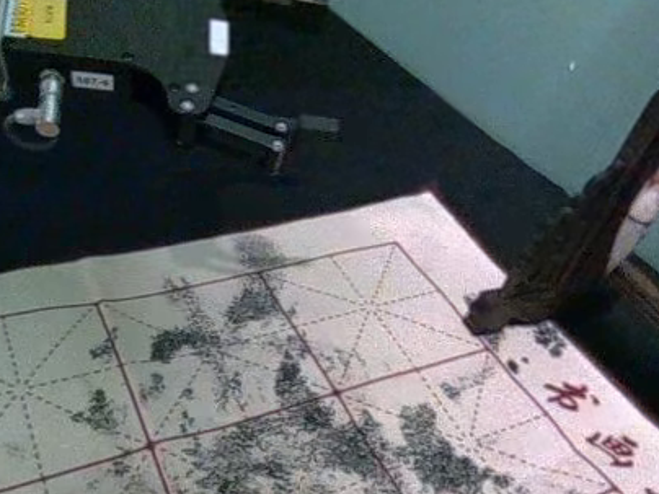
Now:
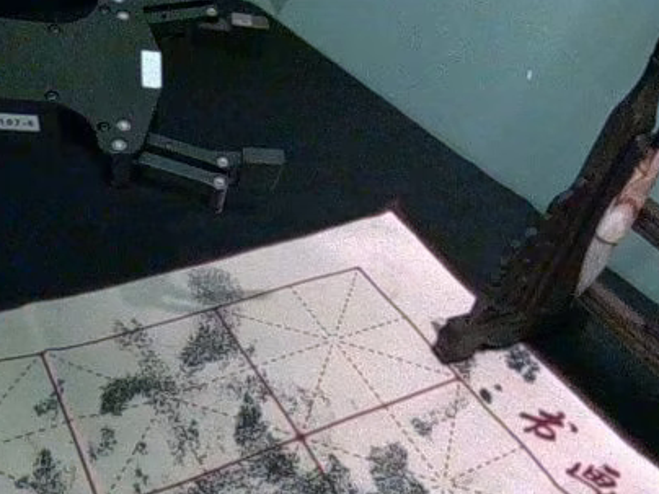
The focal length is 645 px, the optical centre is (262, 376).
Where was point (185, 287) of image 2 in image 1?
[230, 252]
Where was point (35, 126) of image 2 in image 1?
[109, 85]
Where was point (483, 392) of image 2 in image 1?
[511, 363]
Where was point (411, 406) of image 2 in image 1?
[441, 372]
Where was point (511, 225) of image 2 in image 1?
[543, 209]
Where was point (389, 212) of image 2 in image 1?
[427, 192]
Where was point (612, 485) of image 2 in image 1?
[629, 454]
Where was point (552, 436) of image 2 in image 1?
[574, 406]
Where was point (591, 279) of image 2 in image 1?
[621, 258]
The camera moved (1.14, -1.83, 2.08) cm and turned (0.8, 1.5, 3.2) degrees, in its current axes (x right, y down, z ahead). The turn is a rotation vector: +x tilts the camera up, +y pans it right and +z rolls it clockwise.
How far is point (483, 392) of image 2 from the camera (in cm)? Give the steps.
Match in image 1: (511, 363)
Lens distortion: small
Without the rotation = (511, 363) rotated by (-0.8, -1.5, -3.2) degrees = (491, 359)
Parallax in y = 359 - 392 = -33 px
Pixels from centre = 359 - 376 = -17 px
Depth = (focal length · move down - pixels from centre · move ahead) / parallax = (645 · (-1.83) - (-17) · 2.08) / (-33) = (-1180.35 - (-35.36)) / (-33) = -1144.99 / (-33) = 34.7 cm
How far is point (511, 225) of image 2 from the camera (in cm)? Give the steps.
Match in image 1: (543, 209)
Lens distortion: small
Without the rotation = (543, 209) rotated by (-0.8, -1.5, -3.2) degrees = (513, 206)
Parallax in y = 206 - 225 = -19 px
Pixels from centre = 206 - 376 = -170 px
Depth = (focal length · move down - pixels from centre · move ahead) / parallax = (645 · (-1.83) - (-170) · 2.08) / (-19) = (-1180.35 - (-353.6)) / (-19) = -826.75 / (-19) = 43.5 cm
